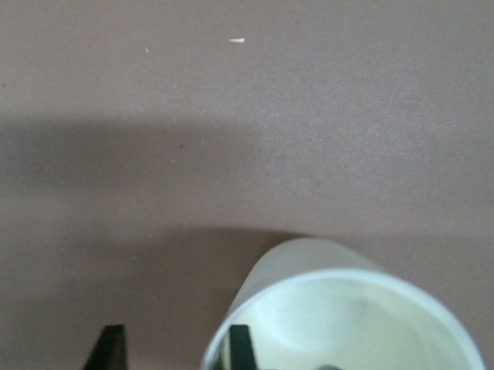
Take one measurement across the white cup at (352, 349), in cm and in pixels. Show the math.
True span ≈ 8.3 cm
Opposite edges: (206, 347), (477, 352)
Apparent span = √((477 - 206)² + (352 - 347)²) = 271 px
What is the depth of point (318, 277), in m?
0.15
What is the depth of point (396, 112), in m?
0.20
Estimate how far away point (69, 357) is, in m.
0.21
